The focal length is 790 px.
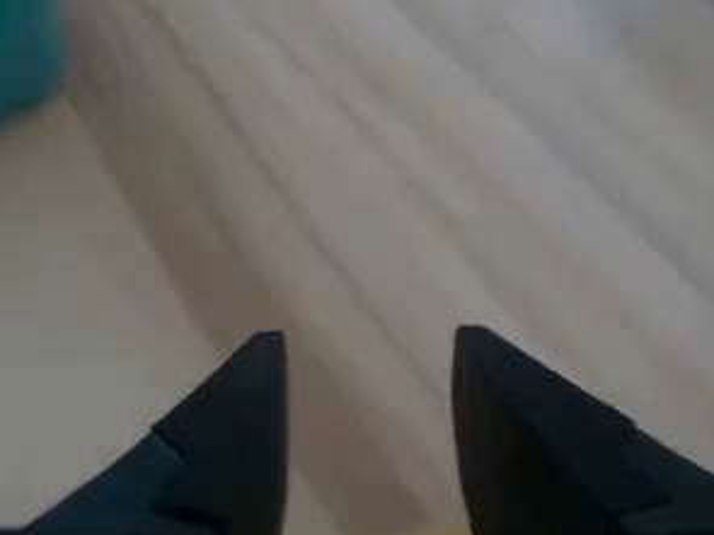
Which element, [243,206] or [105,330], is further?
[243,206]

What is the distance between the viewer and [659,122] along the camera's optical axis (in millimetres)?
299

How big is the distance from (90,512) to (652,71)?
30.4 centimetres

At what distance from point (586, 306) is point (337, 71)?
0.132 metres

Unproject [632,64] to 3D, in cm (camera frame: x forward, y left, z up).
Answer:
(31.7, -10.7, 8.0)

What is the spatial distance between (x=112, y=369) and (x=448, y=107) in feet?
0.513

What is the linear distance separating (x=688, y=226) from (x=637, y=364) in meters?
0.058

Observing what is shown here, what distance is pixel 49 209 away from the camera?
27.0cm

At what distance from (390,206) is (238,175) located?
2.20 inches

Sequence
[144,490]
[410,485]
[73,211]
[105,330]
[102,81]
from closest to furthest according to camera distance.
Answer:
[144,490] < [410,485] < [105,330] < [73,211] < [102,81]

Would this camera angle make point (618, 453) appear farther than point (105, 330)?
No

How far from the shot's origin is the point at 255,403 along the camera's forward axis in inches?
3.19

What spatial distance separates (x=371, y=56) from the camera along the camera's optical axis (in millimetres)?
316

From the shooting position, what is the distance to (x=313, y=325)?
248 mm

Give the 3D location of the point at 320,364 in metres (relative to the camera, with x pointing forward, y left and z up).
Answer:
(0.241, 0.012, -0.029)

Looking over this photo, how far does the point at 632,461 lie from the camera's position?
0.071 meters

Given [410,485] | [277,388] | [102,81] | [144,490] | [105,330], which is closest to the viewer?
[144,490]

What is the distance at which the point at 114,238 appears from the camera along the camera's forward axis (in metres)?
0.264

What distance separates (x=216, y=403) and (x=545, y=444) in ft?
0.105

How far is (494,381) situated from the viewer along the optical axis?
0.290ft

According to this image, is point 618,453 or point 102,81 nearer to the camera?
point 618,453

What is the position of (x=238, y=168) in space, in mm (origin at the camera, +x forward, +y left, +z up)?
(283, 43, 36)

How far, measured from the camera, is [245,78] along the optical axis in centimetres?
30.9
